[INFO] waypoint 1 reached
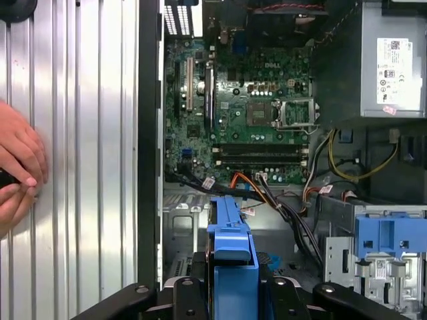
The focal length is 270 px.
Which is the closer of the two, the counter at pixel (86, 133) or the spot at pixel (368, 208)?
spot at pixel (368, 208)
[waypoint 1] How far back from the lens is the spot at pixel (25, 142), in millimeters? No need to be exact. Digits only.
422
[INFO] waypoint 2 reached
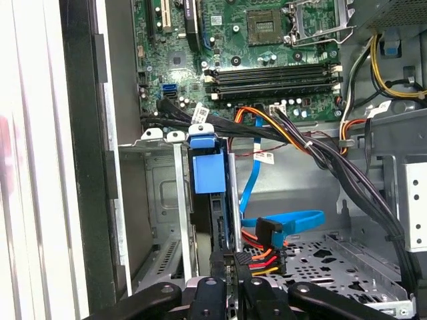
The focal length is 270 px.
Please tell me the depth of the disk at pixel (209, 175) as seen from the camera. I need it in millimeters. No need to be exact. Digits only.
183
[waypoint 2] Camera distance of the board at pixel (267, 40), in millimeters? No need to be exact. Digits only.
319
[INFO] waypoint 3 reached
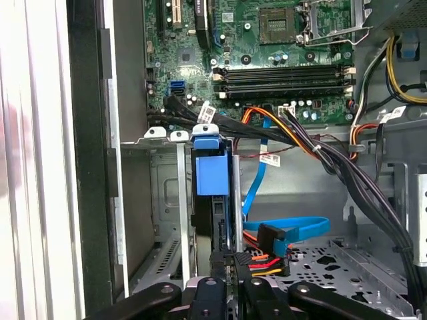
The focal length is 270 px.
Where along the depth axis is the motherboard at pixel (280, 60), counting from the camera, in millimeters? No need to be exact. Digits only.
312
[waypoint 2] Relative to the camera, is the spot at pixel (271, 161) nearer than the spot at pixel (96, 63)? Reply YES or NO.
NO
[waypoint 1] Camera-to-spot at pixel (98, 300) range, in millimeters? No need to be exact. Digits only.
468
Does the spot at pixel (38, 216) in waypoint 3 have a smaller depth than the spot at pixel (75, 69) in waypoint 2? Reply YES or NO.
NO
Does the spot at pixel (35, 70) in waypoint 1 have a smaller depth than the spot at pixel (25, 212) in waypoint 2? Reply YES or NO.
NO
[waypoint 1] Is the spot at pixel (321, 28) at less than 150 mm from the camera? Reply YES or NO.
NO
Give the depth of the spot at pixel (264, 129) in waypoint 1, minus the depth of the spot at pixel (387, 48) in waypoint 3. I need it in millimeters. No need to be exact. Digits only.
158
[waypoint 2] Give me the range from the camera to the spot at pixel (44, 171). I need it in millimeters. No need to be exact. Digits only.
346
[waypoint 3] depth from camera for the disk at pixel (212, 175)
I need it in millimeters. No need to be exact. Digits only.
179
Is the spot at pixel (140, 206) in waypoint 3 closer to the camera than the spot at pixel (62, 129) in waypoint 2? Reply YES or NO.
YES
